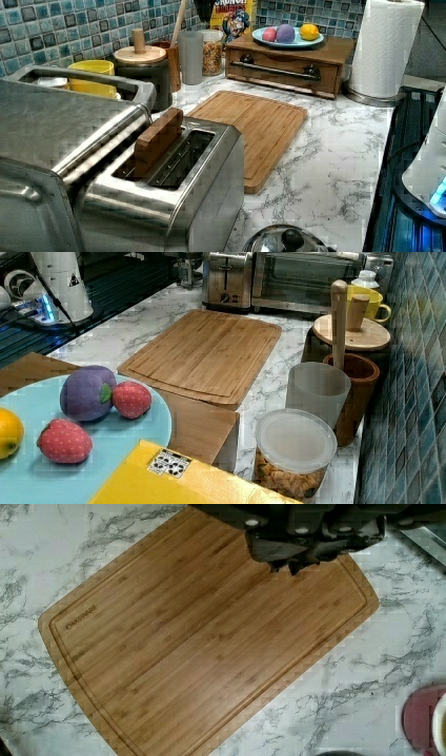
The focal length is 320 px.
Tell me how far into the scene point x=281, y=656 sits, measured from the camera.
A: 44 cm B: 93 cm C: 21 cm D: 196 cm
A: 44 cm
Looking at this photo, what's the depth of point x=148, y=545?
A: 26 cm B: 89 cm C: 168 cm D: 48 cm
D: 48 cm
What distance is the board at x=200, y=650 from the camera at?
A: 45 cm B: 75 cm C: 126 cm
A: 45 cm
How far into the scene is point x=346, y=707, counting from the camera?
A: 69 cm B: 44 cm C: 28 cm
B: 44 cm
